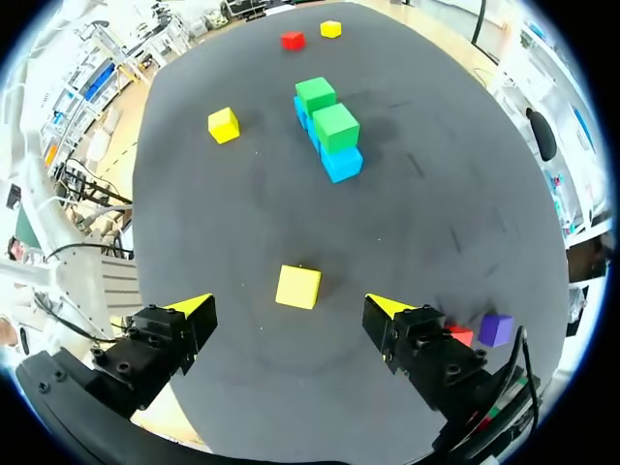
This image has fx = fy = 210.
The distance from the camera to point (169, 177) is 25 centimetres.
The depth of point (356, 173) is 20 centimetres.
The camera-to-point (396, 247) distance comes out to 17 centimetres.
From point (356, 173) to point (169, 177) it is 25 centimetres.
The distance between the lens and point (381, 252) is 18 centimetres.
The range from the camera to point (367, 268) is 17 centimetres.
